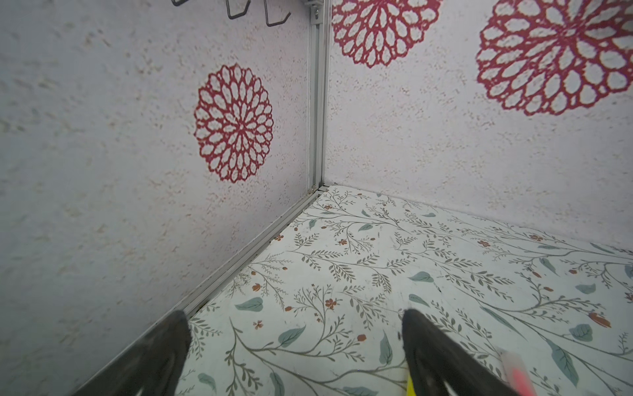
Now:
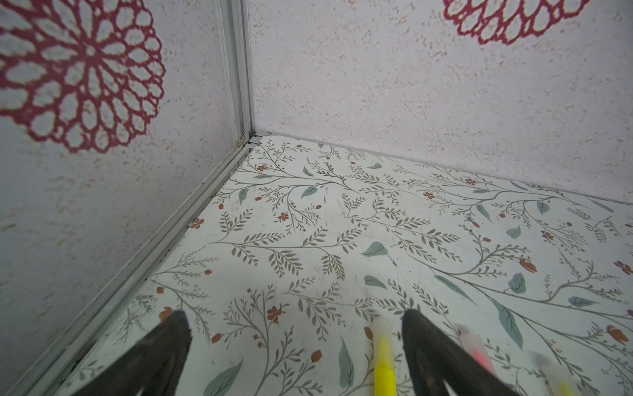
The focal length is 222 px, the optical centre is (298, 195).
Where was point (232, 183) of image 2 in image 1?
[304, 215]
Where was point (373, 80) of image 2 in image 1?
[426, 144]
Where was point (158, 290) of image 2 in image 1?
[252, 273]
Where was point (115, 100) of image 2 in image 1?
[245, 153]
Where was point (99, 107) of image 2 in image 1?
[237, 156]
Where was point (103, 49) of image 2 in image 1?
[246, 126]
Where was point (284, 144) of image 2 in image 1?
[347, 192]
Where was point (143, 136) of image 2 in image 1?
[254, 176]
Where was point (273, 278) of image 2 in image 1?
[331, 281]
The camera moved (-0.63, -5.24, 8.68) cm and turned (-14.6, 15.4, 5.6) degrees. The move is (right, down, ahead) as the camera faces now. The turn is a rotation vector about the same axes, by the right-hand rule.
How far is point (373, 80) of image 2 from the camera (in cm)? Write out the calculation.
Same point in image 1: (426, 144)
Lens distortion: small, but non-square pixels can throw off triangulation
Depth ≈ 37.9 cm
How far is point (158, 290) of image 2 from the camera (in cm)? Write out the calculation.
Same point in image 1: (252, 273)
Lens distortion: small, but non-square pixels can throw off triangulation
Depth ≈ 21.4 cm
